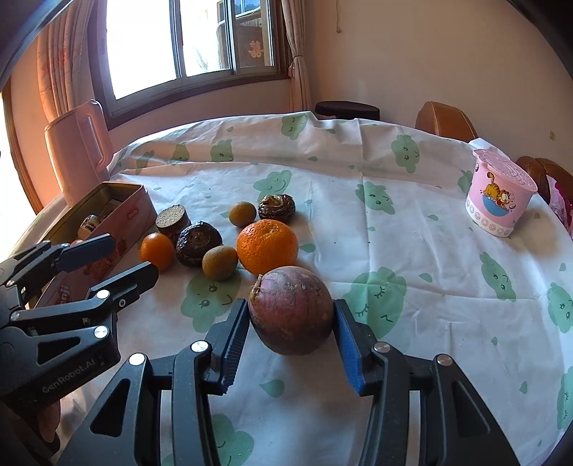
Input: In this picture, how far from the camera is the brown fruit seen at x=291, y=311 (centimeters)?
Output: That's 9.6 cm.
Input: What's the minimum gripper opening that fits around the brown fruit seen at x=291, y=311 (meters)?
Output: My estimate is 0.041 m.
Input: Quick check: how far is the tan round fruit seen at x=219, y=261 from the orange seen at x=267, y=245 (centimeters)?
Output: Roughly 3.9 cm.
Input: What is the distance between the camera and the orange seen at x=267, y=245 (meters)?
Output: Depth: 0.149 m.
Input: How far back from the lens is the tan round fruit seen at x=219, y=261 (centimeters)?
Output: Approximately 15.7 cm.
